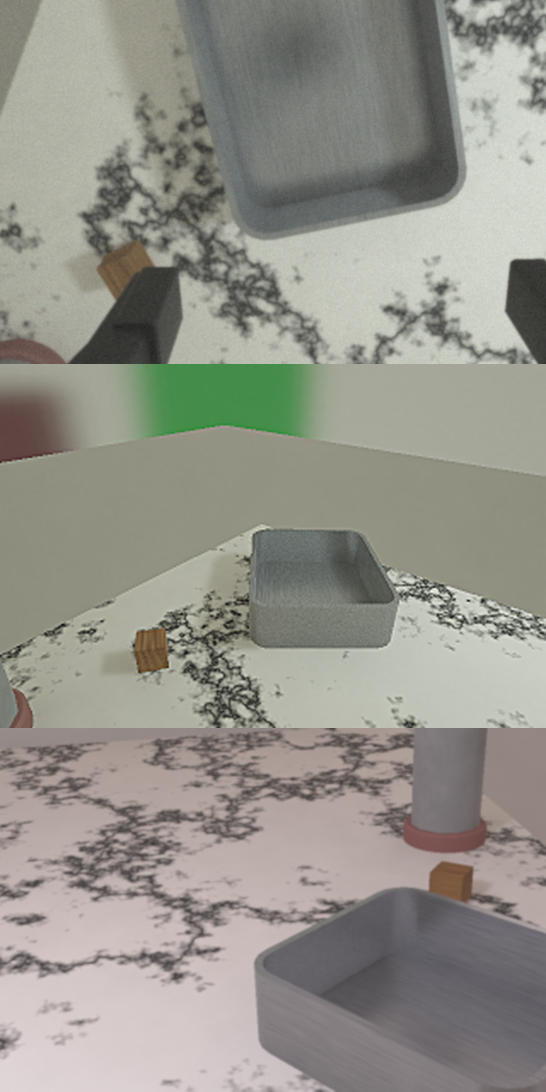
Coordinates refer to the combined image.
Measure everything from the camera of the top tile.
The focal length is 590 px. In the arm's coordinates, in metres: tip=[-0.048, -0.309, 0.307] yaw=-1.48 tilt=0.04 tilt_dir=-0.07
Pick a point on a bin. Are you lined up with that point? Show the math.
Bin: at (325, 80)
Spot straight below the gripper: (308, 88)
Offset right in the image ≈ 0.014 m
Offset up in the image ≈ 0.007 m
Image right, in the arm's axes = (cos(yaw), sin(yaw)) = (cos(-1.48), sin(-1.48)) = (0.091, -0.996)
Image up, in the arm's axes = (-sin(yaw), cos(yaw)) = (0.996, 0.091)
Move = offset right × image right + offset up × image up = 0.014 × (0.091, -0.996) + 0.007 × (0.996, 0.091) = (0.008, -0.013) m
Goal = tip + move = (-0.048, -0.309) + (0.008, -0.013) = (-0.040, -0.322) m
Distance to move = √(0.008² + (-0.013)²) = 0.015 m
Lined up (within 0.02 m)? 0.015 < 0.02, so yes
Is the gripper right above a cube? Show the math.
Cube: at (123, 266)
Spot straight below the gripper: (308, 88)
Offset right in the image ≈ -0.152 m
Offset up in the image ≈ -0.134 m
Image right, in the arm's axes = (cos(yaw), sin(yaw)) = (cos(-1.48), sin(-1.48)) = (0.091, -0.996)
Image up, in the arm's axes = (-sin(yaw), cos(yaw)) = (0.996, 0.091)
Move = offset right × image right + offset up × image up = -0.152 × (0.091, -0.996) + (-0.134) × (0.996, 0.091) = (-0.147, 0.139) m
Goal = tip + move = (-0.048, -0.309) + (-0.147, 0.139) = (-0.195, -0.170) m
Distance to move = √((-0.147)² + 0.139²) = 0.202 m
Lined up (within 0.02 m)? 0.202 ≥ 0.02, so no
